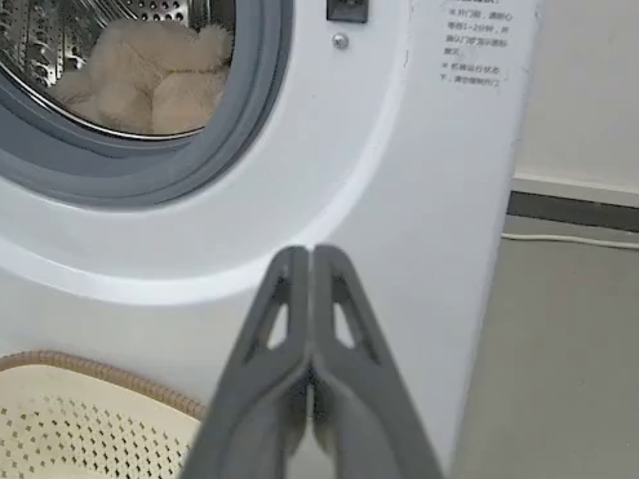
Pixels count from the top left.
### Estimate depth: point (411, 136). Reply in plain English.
0.346 metres or so.

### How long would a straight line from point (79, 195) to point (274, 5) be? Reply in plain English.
My estimate is 0.229 metres.

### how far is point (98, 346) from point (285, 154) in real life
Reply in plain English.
About 0.276 metres.

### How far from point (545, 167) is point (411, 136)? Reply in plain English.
I get 0.644 metres.

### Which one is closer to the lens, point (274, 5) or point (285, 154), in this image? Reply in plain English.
Looks like point (274, 5).

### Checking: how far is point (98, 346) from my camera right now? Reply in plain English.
I'd estimate 0.553 metres.

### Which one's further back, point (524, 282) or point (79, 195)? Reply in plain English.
The more distant is point (524, 282).

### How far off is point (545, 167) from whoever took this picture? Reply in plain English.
Roughly 0.926 metres.

